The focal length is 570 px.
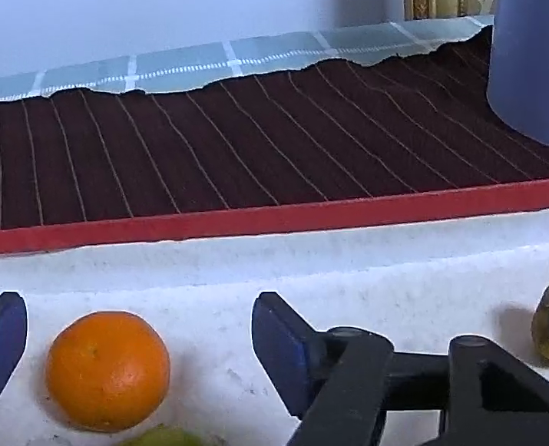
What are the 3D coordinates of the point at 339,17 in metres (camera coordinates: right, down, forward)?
(0.099, -0.281, 0.766)

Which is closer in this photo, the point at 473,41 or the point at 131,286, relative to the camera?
the point at 131,286

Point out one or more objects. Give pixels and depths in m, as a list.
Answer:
- red-rimmed box (269,216): 0.243 m
- orange (108,370): 0.178 m

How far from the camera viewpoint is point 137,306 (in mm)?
242

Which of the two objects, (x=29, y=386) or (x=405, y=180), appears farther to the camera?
(x=405, y=180)

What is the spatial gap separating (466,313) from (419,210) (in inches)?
1.94

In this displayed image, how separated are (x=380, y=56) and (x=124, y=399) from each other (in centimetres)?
40.0

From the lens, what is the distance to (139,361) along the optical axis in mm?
184

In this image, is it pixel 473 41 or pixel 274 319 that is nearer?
pixel 274 319

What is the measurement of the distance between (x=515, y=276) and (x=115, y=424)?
7.17 inches

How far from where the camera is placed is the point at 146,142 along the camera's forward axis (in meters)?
0.373

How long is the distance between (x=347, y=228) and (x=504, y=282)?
7.9 cm

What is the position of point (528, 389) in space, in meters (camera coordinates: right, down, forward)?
(0.042, 0.027, 0.083)

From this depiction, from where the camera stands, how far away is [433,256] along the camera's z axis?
0.849ft

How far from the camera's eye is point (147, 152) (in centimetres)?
35.9

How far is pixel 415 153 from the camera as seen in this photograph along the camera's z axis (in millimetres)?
349

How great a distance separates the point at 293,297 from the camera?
0.809 feet

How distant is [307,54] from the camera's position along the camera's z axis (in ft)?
1.645
